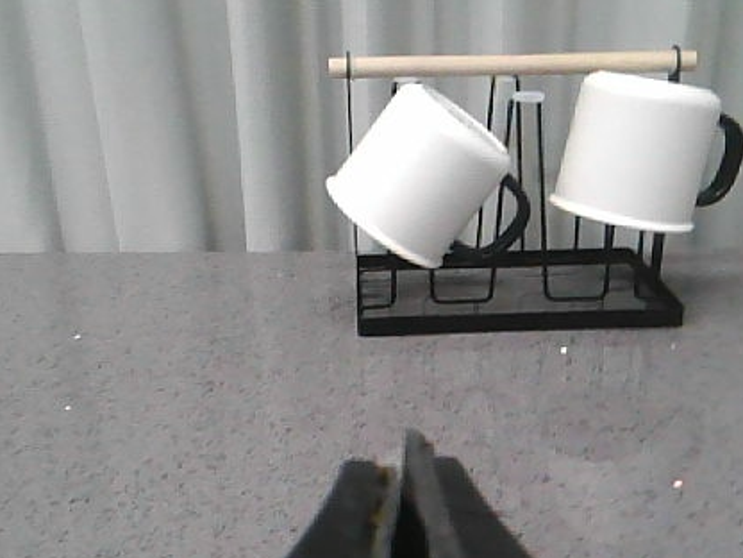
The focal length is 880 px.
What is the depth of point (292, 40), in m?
0.716
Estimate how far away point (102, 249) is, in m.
0.782
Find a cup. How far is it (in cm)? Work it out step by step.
Position in the image: (640, 138)
Edge pixels: (633, 225), (673, 82)
Apparent span = sqrt((673 - 633)^2 + (225 - 82)^2) = 148 px
Actual span ≈ 8.6 cm
Distance = focal length * actual span / apparent span = 880 * 8.6 / 148 = 51.1 cm
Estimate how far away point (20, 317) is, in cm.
65.0
